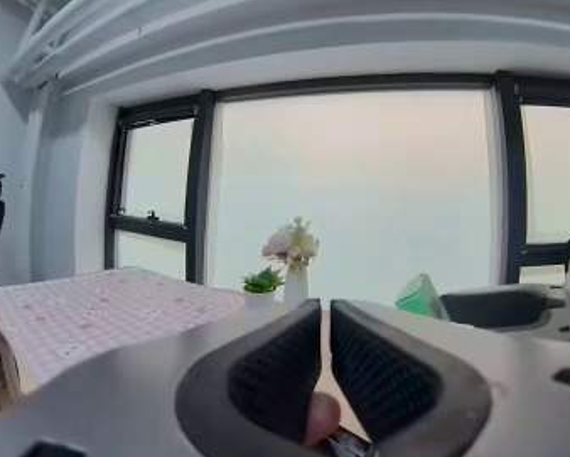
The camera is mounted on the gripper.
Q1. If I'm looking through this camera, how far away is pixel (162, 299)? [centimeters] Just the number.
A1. 96.7

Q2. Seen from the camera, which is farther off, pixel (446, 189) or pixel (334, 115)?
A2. pixel (334, 115)

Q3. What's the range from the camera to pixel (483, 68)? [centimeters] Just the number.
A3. 82.0

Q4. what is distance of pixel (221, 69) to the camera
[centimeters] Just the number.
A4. 116.9

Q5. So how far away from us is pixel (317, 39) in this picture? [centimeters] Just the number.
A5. 89.9

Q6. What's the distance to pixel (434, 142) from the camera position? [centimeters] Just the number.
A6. 105.5

